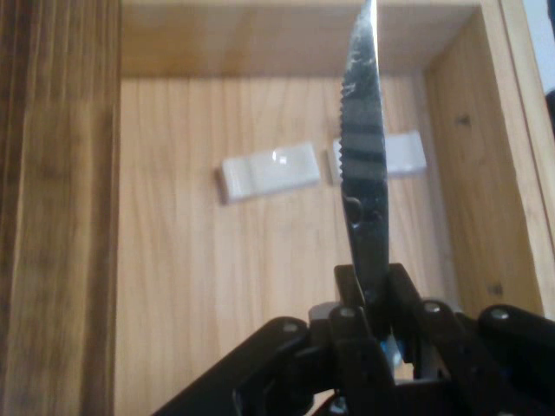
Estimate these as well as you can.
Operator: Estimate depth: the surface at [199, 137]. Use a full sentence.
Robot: From the viewpoint of this photo, the surface at [199, 137] is 430 millimetres away.
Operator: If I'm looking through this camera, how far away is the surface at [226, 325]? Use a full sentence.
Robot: In camera coordinates, the surface at [226, 325] has a depth of 388 millimetres.
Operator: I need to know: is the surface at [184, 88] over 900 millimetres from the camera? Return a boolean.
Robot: false
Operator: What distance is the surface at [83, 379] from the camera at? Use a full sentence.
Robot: The camera is separated from the surface at [83, 379] by 263 millimetres.
